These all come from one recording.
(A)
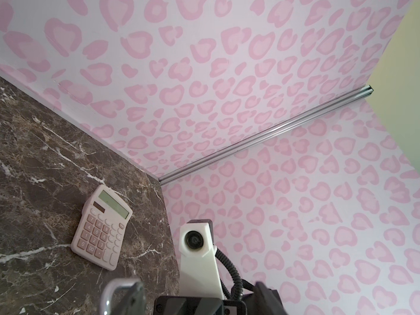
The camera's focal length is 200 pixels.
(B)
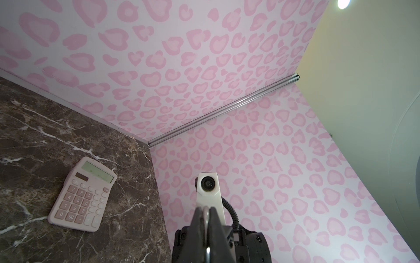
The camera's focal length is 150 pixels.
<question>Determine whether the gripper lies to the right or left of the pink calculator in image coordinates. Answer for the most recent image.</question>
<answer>Right.</answer>
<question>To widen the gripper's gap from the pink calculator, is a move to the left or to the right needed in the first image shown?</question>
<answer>Right.</answer>
